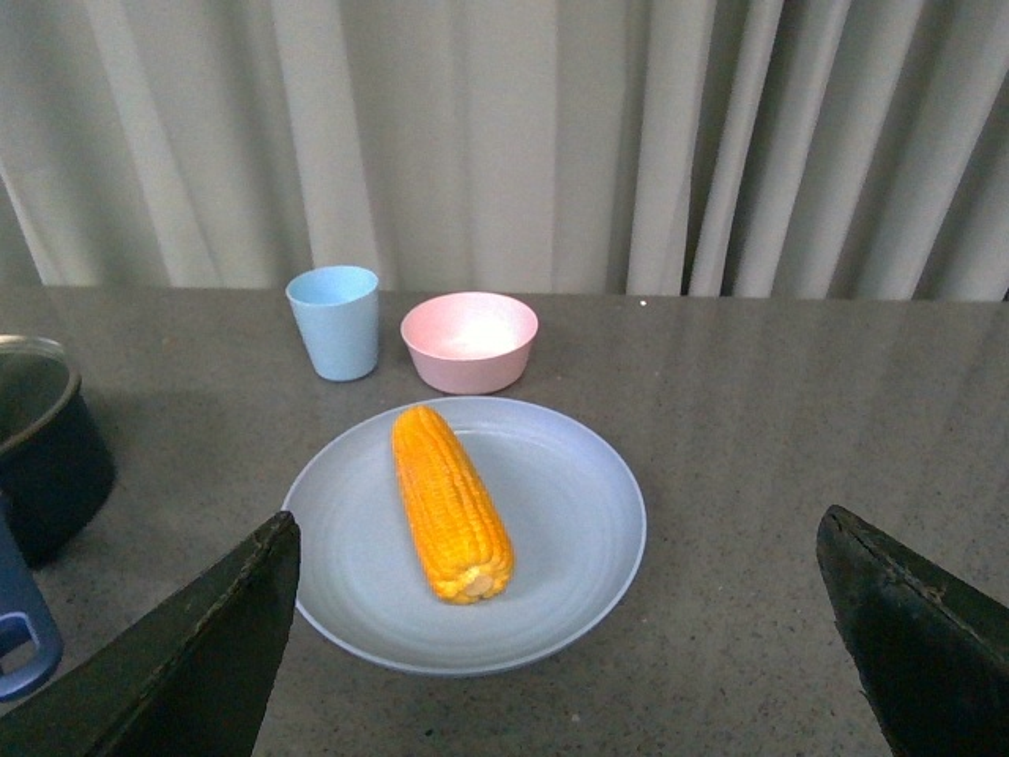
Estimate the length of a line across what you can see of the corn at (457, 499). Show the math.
True span ≈ 4.7 cm
Edges: (409, 519), (484, 489)
Apparent span = √((484 - 409)² + (519 - 489)²) = 81 px
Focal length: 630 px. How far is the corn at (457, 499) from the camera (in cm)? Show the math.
Depth = focal length × true span / apparent span = 630 × 4.7 / 81 = 36.6 cm
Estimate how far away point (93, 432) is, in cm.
43.4
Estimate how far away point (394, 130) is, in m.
0.631
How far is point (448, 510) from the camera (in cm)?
36.0
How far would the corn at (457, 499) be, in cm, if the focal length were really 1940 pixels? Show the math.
Depth = focal length × true span / apparent span = 1940 × 4.7 / 81 = 112.6 cm
